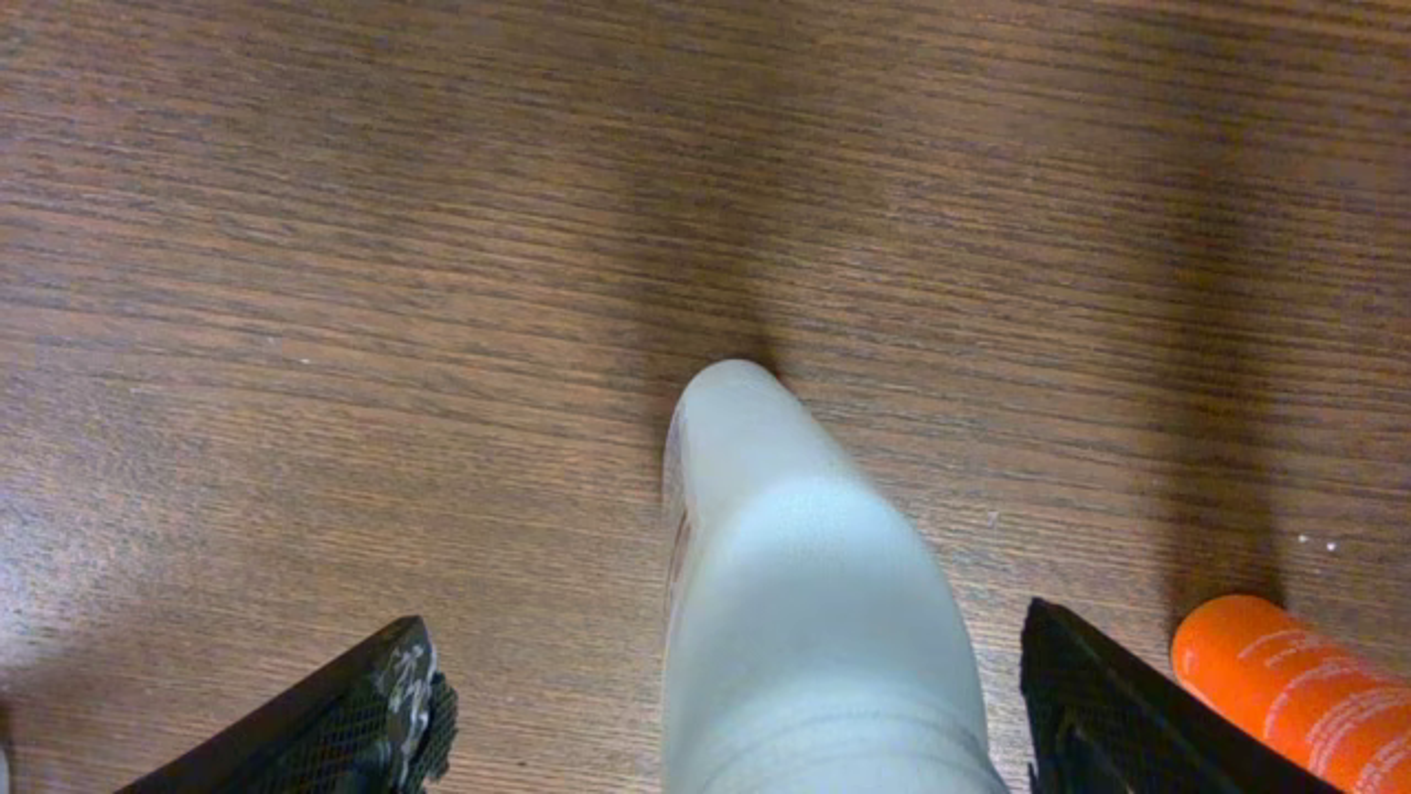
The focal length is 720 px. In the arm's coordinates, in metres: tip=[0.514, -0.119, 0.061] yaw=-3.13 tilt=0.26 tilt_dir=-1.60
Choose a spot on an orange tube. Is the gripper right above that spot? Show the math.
Orange tube: pixel (1271, 673)
Going straight down, the gripper lands at: (696, 500)
Gap right in the picture: about 0.115 m
Gap up in the picture: about -0.028 m
Picture right, in the arm's axes = (cos(yaw), sin(yaw)) = (cos(-3.13), sin(-3.13)) = (-1.000, -0.012)
Picture up, in the arm's axes = (-sin(yaw), cos(yaw)) = (0.012, -1.000)
Move = gap right * picture right + gap up * picture up = 0.115 * (-1.000, -0.012) + (-0.028) * (0.012, -1.000) = (-0.115, 0.027) m
Goal = tip + move = (0.514, -0.119) + (-0.115, 0.027) = (0.399, -0.092) m
Length of the move = sqrt((-0.115)^2 + 0.027^2) = 0.118 m
Lined up (within 0.02 m)? 0.118 >= 0.02, so no
